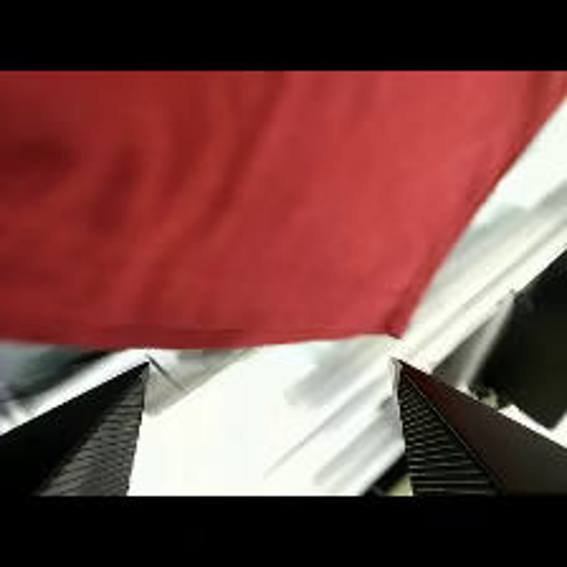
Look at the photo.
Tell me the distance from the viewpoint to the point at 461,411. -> The range from the camera to the point at 461,411 is 9.6 cm.
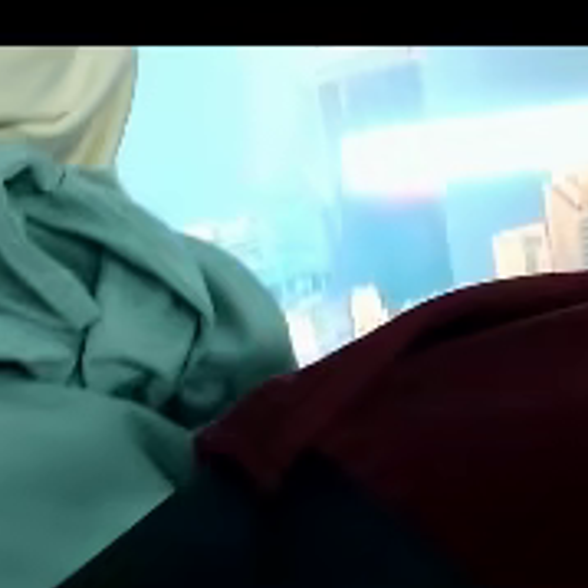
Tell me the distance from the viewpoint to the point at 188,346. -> The range from the camera to the point at 188,346 is 29.3 cm.
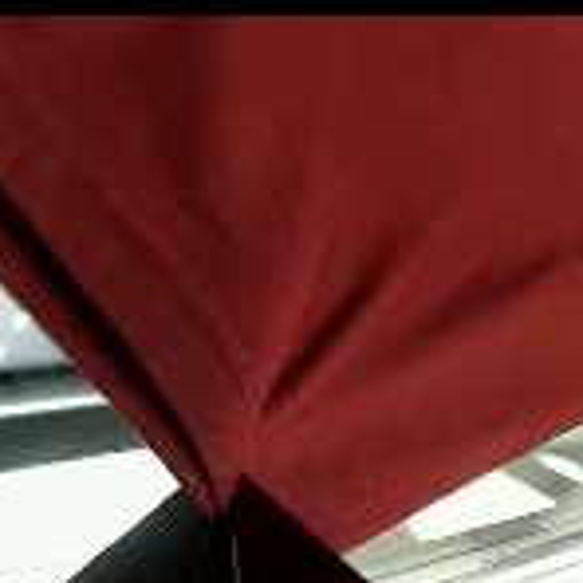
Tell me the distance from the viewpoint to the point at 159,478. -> The range from the camera to the point at 159,478 is 31.9 cm.
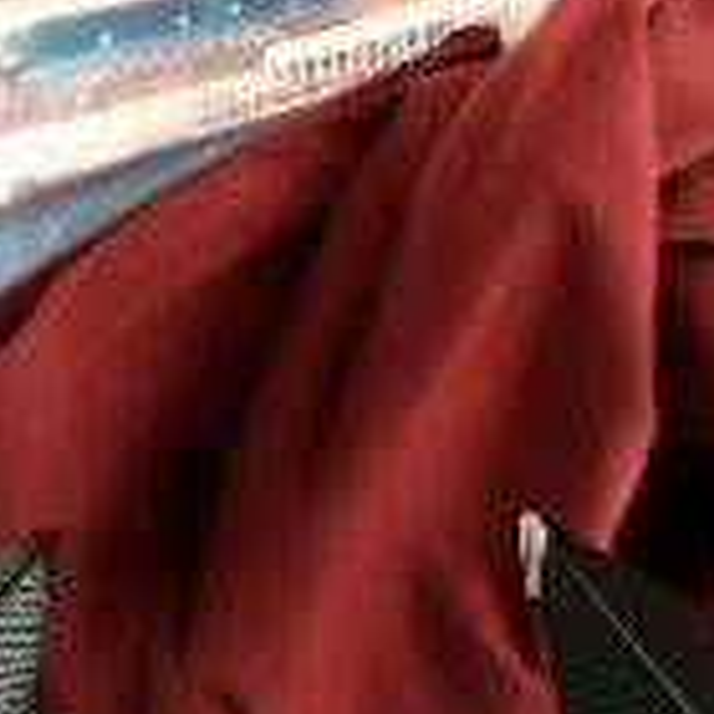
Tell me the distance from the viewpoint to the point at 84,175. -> The range from the camera to the point at 84,175 is 21.9 cm.
